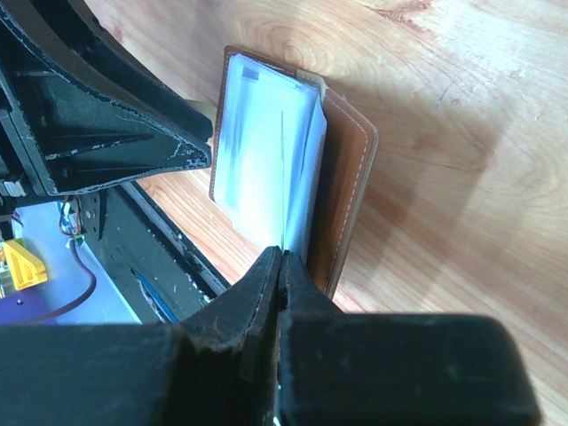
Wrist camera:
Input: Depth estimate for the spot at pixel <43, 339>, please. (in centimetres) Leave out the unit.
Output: 3.3
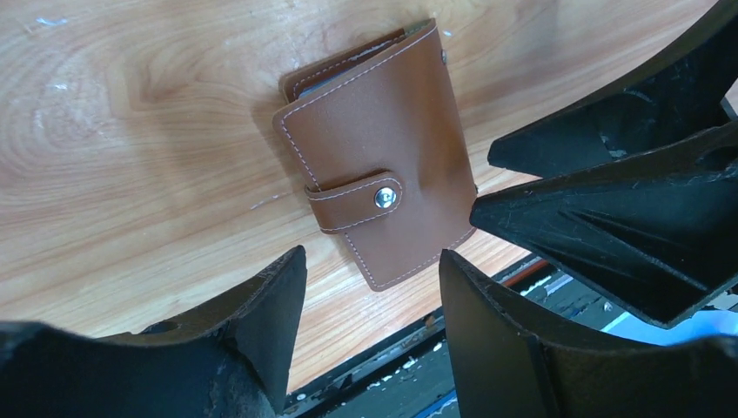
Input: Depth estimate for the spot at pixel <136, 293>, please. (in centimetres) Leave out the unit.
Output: 15.3
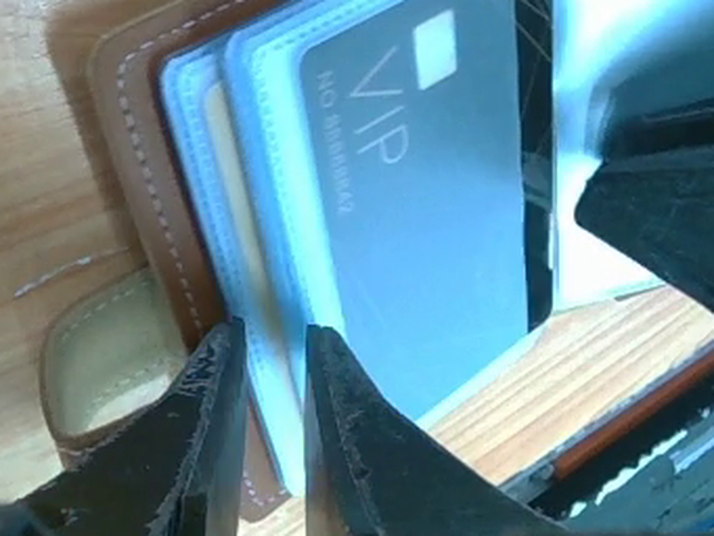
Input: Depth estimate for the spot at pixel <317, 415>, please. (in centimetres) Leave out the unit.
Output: 10.9
